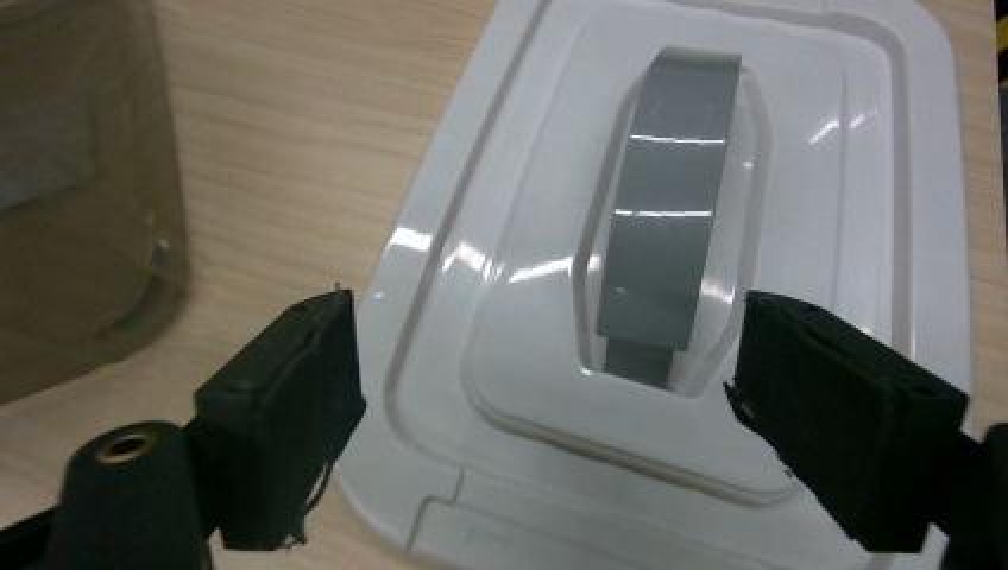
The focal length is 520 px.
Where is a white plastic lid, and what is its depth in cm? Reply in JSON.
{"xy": [833, 153], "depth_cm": 18.2}
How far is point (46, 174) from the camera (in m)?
0.198
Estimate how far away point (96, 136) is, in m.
0.205
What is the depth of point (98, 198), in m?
0.193
